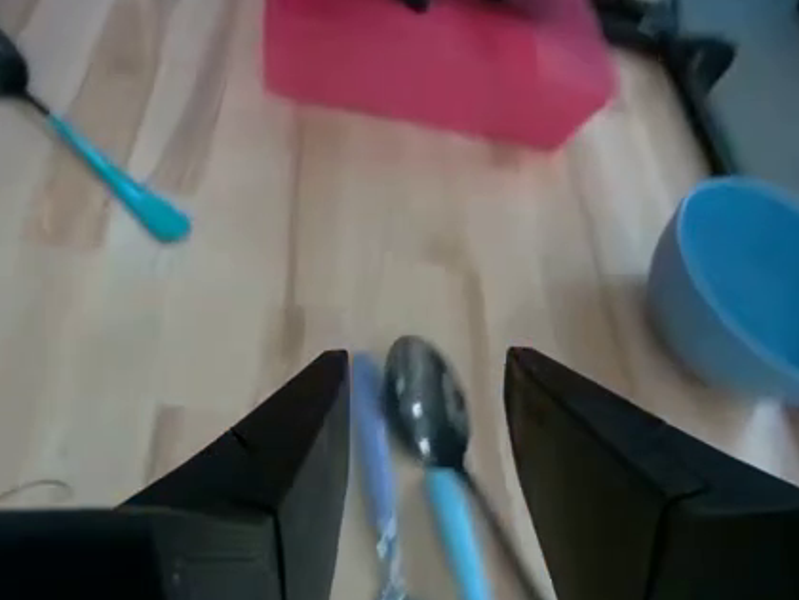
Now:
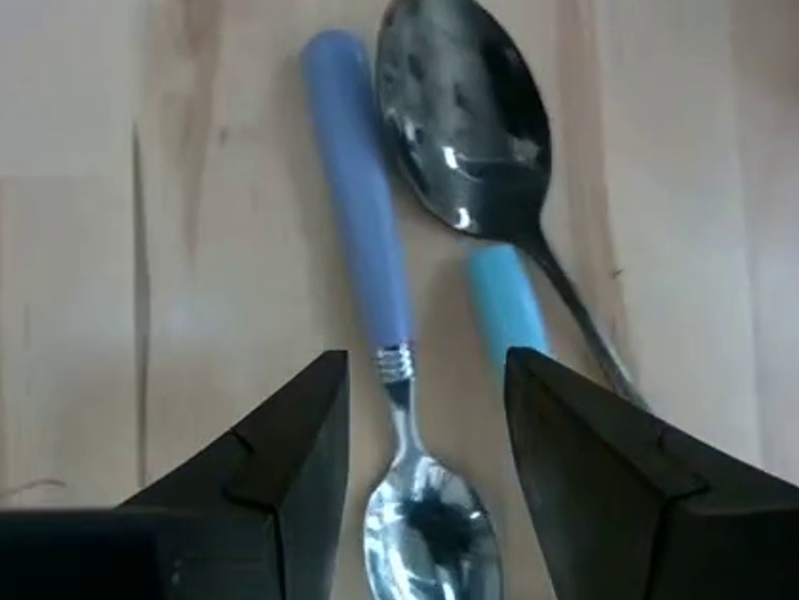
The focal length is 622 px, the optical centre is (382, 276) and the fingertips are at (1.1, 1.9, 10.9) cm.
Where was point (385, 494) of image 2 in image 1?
out of view
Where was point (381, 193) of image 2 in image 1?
[381, 431]
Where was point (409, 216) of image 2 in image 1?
[396, 448]
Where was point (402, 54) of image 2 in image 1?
[398, 362]
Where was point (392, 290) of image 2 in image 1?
[387, 486]
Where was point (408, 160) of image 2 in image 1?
[396, 415]
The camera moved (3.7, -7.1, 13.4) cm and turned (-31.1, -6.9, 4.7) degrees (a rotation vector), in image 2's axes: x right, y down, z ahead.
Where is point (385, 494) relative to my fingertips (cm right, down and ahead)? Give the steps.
Same point in image 1: out of view, so can't triangulate
Depth by eye ~ 15.7 cm
Right of the camera = (x - centre x) * depth / focal length = (385 - 382) * 15.7 / 622 = 0.1 cm
Down from the camera = (y - centre y) * depth / focal length = (494 - 276) * 15.7 / 622 = 5.5 cm
From the fingertips = (right, down, depth) - fingertips = (0.1, 5.5, 15.7) - (1.1, 1.9, 10.9) = (-1.0, 3.6, 4.8) cm
Between the fingers? no
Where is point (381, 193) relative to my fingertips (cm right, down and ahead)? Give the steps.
Same point in image 1: (381, 431)
Lens distortion: small
Without the rotation = (381, 431) rotated by (31.1, 6.9, -4.7) degrees = (457, 81)
Parallax in y = 81 - 193 = -112 px
Pixels from centre = 81 - 276 = -195 px
Depth = (focal length * move down - pixels from centre * move ahead) / parallax = (622 * (-7.1) - (-195) * 13.4) / (-112) = (-4416.2 - (-2613)) / (-112) = -1803.2 / (-112) = 16.1 cm
Right of the camera = (x - centre x) * depth / focal length = (381 - 382) * 16.1 / 622 = 0.0 cm
Down from the camera = (y - centre y) * depth / focal length = (193 - 276) * 16.1 / 622 = -2.1 cm
From the fingertips = (right, down, depth) - fingertips = (0.0, -2.1, 16.1) - (1.1, 1.9, 10.9) = (-1.1, -4.0, 5.2) cm
Between the fingers? no
